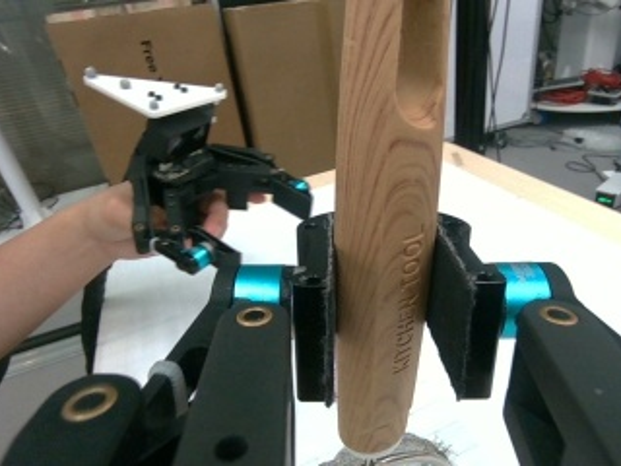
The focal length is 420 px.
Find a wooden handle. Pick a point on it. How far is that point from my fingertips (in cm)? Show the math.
Where the fingertips would meet: pixel (368, 257), depth ~ 11.2 cm
Wooden handle: pixel (394, 55), depth ~ 7.4 cm
Forward = object depth - fingertip depth = 7.4 - 11.2 = -3.8 cm
Right of the fingertips ~ 0.2 cm
Down from the fingertips ~ -3.8 cm
Total distance = sqrt(forward**2 + right**2 + down**2) = sqrt((-3.8)**2 + 0.2**2 + (-3.8)**2) = 5.4 cm
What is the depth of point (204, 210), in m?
0.340
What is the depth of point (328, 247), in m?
0.091
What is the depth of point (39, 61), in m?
1.936
